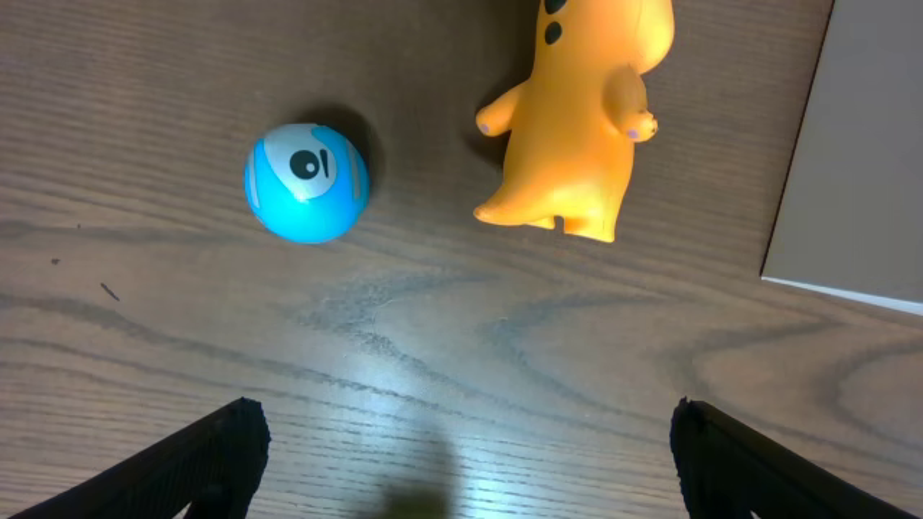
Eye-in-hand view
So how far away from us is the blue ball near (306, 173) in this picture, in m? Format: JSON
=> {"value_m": 0.207}
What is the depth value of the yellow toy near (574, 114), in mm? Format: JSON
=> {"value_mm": 209}
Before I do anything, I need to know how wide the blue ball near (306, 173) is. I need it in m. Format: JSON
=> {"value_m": 0.056}
